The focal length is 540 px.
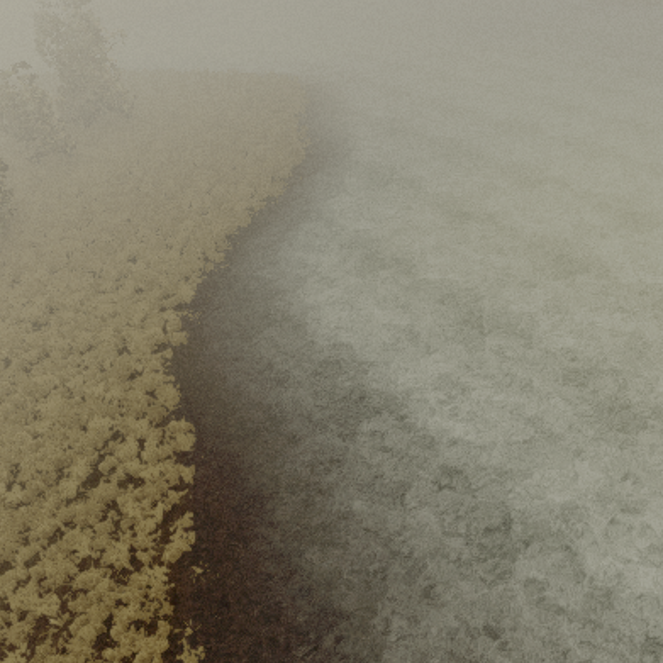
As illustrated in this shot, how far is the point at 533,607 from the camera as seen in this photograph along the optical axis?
11.1m

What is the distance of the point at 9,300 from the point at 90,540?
1051cm

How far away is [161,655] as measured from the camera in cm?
1095

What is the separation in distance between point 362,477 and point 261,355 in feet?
17.7

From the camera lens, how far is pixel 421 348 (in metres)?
16.9

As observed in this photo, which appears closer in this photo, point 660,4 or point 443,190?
point 443,190

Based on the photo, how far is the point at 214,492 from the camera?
1353cm

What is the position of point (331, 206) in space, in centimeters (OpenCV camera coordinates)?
(5, -581, 2444)

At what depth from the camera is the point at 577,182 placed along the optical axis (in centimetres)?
2527

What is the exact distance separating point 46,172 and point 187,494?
22320mm

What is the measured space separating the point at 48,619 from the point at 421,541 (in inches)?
302

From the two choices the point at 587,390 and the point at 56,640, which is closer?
the point at 56,640

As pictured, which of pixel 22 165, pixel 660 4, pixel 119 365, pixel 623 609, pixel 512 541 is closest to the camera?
pixel 623 609

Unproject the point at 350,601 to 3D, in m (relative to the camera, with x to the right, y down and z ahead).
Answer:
(0.42, 5.36, 11.41)

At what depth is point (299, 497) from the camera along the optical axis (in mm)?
13262

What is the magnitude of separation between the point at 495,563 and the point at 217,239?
1566cm

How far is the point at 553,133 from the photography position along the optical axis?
3003 cm

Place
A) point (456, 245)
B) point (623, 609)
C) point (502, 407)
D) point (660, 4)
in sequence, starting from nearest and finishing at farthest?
point (623, 609) → point (502, 407) → point (456, 245) → point (660, 4)

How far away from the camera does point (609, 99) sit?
111 ft

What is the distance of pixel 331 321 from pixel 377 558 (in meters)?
8.15

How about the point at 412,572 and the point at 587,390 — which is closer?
the point at 412,572

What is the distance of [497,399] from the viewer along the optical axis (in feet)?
49.9
